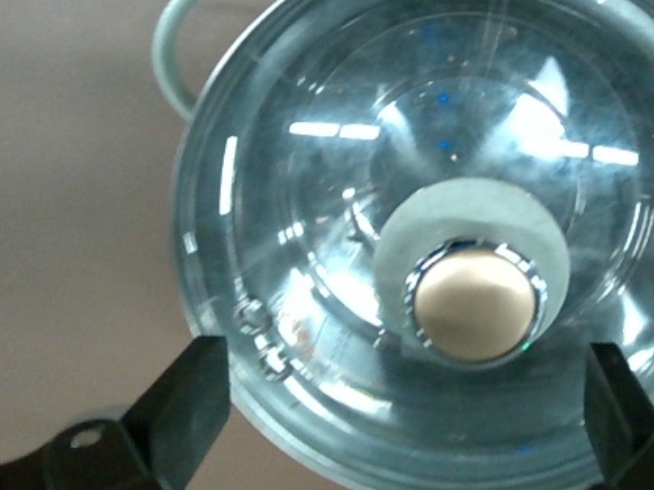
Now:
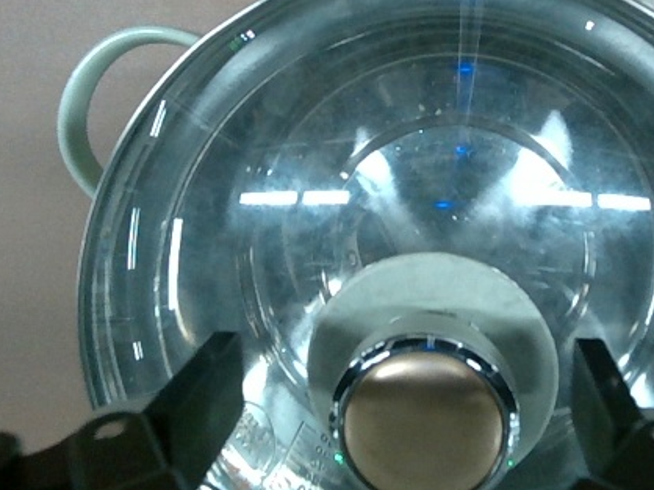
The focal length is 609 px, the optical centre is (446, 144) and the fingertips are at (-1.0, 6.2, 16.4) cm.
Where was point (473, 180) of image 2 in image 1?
[489, 127]
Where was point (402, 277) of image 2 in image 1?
[458, 195]
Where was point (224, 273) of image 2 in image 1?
[270, 191]
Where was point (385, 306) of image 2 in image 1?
[442, 216]
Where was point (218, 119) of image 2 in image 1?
[284, 65]
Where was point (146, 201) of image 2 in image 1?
[224, 130]
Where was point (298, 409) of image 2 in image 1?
[326, 306]
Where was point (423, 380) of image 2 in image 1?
[475, 270]
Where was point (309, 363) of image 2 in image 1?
[374, 259]
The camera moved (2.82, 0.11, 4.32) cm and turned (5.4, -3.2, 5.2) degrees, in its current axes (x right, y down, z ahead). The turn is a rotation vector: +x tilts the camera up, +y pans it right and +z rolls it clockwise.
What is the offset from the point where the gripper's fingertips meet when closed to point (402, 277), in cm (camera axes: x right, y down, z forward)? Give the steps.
Same point in image 1: (458, 195)
Lens distortion: small
With the camera's turn undone = (458, 195) rotated by (-5.4, 3.2, -5.2) degrees = (500, 251)
Shift in x = 500 - 402 = 98 px
Pixels from centre = 500 - 446 = 54 px
Depth = (focal length * move right - pixels from centre * move ahead) / shift = (609 * 2.82 - 54 * 4.32) / 98 = (1717.38 - 233.28) / 98 = 1484.1 / 98 = 15.1 cm
Right of the camera = (x - centre x) * depth / focal length = (402 - 446) * 15.1 / 609 = -1.1 cm
Down from the camera = (y - centre y) * depth / focal length = (277 - 144) * 15.1 / 609 = 3.3 cm
From the fingertips = (right, down, depth) - fingertips = (-1.1, 3.3, 15.1) - (-1.0, 6.2, 16.4) = (-0.1, -2.9, -1.3) cm
Is that point where the fingertips would close? no
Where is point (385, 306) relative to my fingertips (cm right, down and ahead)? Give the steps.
Same point in image 1: (442, 216)
Lens distortion: small
With the camera's turn undone = (442, 216) rotated by (-5.4, 3.2, -5.2) degrees = (486, 274)
Shift in x = 486 - 385 = 101 px
Pixels from centre = 486 - 446 = 40 px
Depth = (focal length * move right - pixels from centre * move ahead) / shift = (609 * 2.82 - 40 * 4.32) / 101 = (1717.38 - 172.8) / 101 = 1544.58 / 101 = 15.3 cm
Right of the camera = (x - centre x) * depth / focal length = (385 - 446) * 15.3 / 609 = -1.5 cm
Down from the camera = (y - centre y) * depth / focal length = (306 - 144) * 15.3 / 609 = 4.1 cm
From the fingertips = (right, down, depth) - fingertips = (-1.5, 4.1, 15.3) - (-1.0, 6.2, 16.4) = (-0.5, -2.1, -1.1) cm
Is that point where the fingertips would close? no
